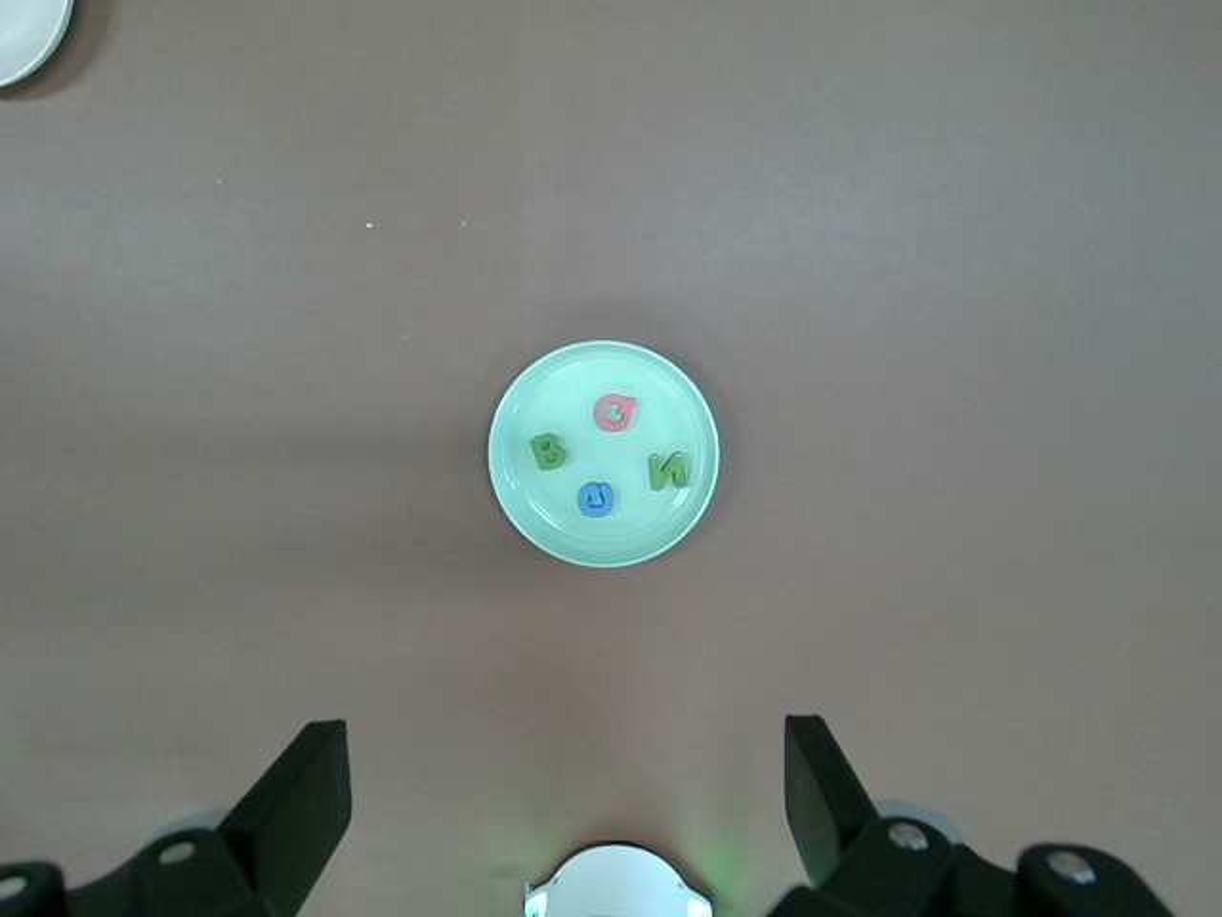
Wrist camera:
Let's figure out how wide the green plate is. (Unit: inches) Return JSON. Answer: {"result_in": 7.8}
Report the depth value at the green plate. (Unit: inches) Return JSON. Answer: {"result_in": 25.8}
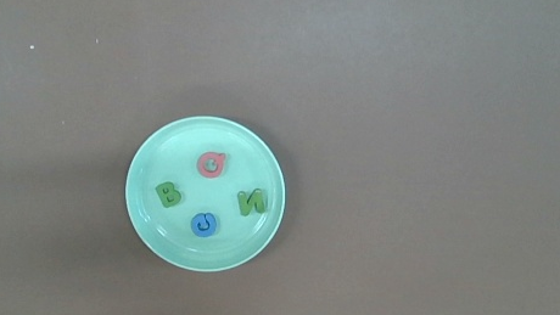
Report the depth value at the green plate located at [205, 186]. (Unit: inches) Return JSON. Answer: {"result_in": 23.8}
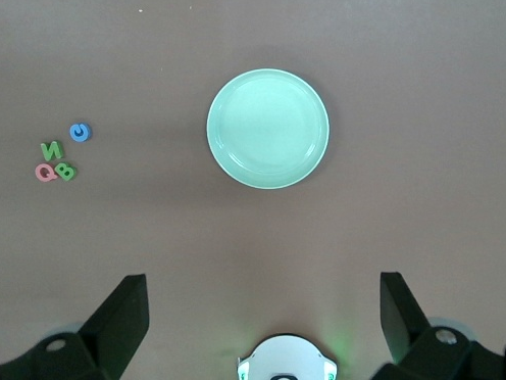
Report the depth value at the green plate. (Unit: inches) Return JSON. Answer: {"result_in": 25.9}
